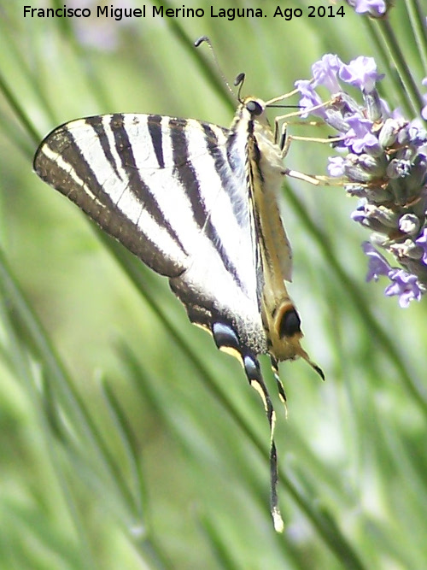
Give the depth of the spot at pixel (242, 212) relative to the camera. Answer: around 18.0 cm
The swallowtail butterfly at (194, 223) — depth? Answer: around 18.1 cm
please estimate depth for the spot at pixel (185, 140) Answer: around 17.7 cm
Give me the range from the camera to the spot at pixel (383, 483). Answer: around 21.3 cm
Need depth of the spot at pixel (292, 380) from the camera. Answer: around 22.4 cm
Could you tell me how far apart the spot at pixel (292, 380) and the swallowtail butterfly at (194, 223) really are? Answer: around 5.5 cm
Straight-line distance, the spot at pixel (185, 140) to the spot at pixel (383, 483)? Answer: around 7.7 cm
